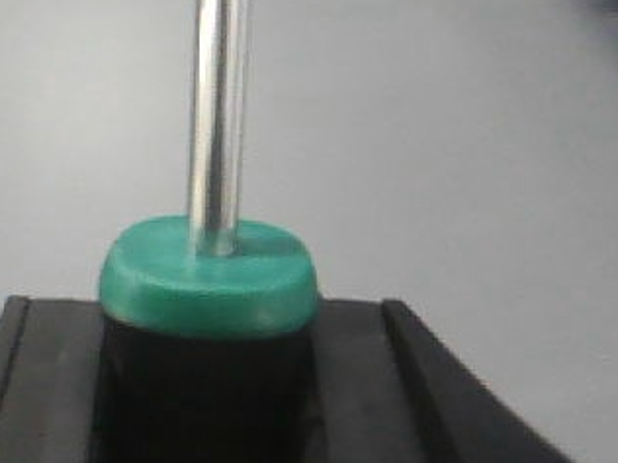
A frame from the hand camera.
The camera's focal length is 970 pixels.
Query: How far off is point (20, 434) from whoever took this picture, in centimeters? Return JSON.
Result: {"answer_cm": 9.2}
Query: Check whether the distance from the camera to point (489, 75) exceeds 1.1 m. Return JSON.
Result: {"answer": true}
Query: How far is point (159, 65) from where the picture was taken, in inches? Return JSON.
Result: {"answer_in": 65.6}
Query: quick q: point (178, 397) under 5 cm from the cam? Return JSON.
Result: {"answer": false}
